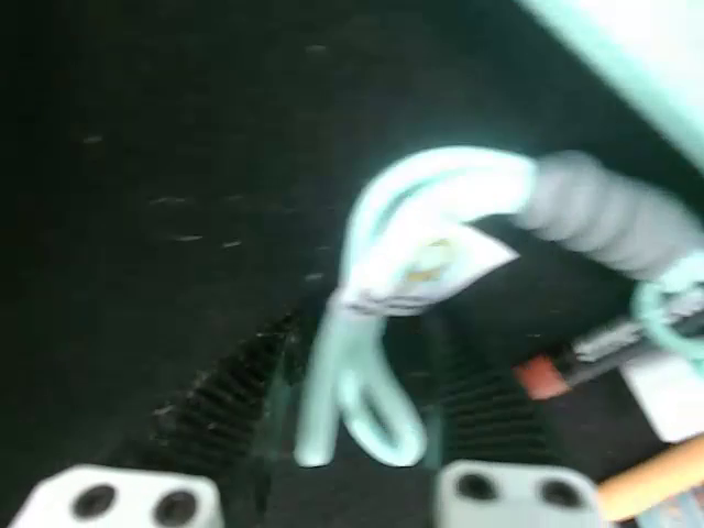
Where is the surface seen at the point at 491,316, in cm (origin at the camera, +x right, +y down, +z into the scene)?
(3.4, 1.4, 11.7)

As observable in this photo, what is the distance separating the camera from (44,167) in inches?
4.04

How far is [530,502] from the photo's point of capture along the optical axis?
2.91 inches

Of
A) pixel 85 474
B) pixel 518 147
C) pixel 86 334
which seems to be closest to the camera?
pixel 85 474

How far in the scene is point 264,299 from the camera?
0.385 feet

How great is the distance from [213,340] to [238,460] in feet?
0.144

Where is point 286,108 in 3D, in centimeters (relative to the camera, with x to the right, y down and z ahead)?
(-1.1, -2.8, 9.3)

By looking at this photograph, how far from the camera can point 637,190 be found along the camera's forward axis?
0.098m

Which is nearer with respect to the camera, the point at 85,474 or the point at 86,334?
the point at 85,474

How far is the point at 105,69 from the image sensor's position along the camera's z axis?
0.301ft

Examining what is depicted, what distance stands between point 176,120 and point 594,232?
0.085 meters

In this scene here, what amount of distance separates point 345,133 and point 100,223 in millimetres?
57

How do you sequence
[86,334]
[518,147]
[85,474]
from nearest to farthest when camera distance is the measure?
1. [85,474]
2. [518,147]
3. [86,334]

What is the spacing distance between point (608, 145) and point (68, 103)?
0.103 meters

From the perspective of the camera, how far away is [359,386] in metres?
0.121

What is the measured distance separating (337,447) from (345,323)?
50 mm

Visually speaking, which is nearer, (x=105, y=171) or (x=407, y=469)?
(x=105, y=171)

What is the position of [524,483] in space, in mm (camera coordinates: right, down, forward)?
(27, 35, 77)

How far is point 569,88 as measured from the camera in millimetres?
91

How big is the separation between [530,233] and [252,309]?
65 mm

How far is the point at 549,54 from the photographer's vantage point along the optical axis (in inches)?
3.46

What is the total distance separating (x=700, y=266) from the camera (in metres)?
0.106

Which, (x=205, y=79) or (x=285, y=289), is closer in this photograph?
(x=205, y=79)
